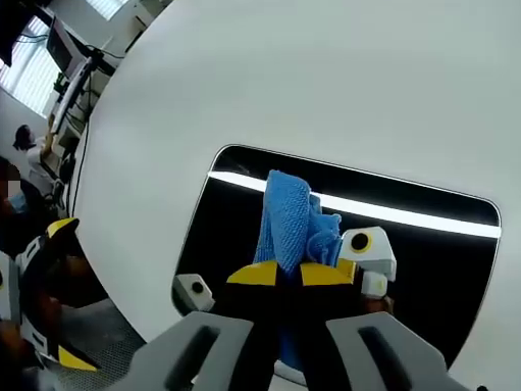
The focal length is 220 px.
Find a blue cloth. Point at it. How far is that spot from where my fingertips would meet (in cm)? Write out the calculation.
Where the fingertips would meet: at (293, 254), depth ~ 12.8 cm
Blue cloth: at (298, 234), depth ~ 10.0 cm
Ahead = object depth - fingertip depth = 10.0 - 12.8 = -2.8 cm
Right of the fingertips ~ 0.0 cm
Down from the fingertips ~ -2.3 cm
Straight-line distance = sqrt(ahead**2 + right**2 + down**2) = sqrt((-2.8)**2 + 0.0**2 + (-2.3)**2) = 3.6 cm
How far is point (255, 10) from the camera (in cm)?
26.3
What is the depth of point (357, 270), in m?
0.106
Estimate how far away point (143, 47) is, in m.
0.477
